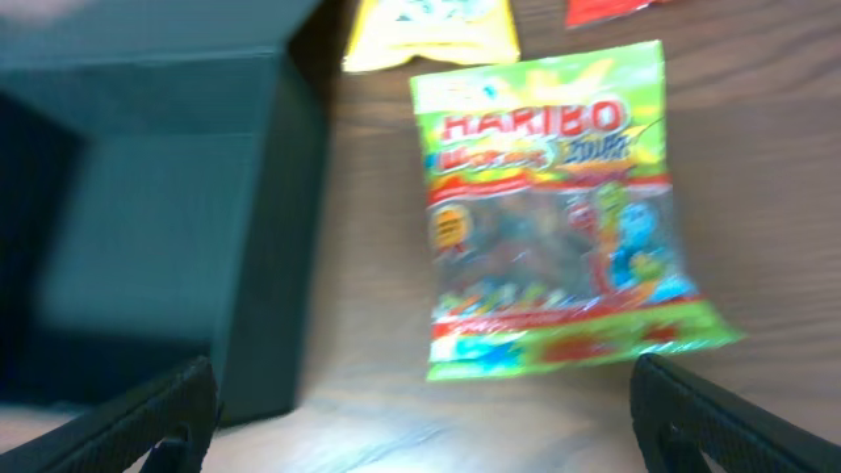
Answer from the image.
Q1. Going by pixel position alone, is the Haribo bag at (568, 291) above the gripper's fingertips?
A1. yes

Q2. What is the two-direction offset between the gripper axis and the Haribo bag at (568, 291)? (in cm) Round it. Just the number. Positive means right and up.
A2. [+8, -5]

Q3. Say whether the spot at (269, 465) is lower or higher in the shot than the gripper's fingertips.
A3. lower

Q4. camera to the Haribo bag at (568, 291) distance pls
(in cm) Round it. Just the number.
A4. 22

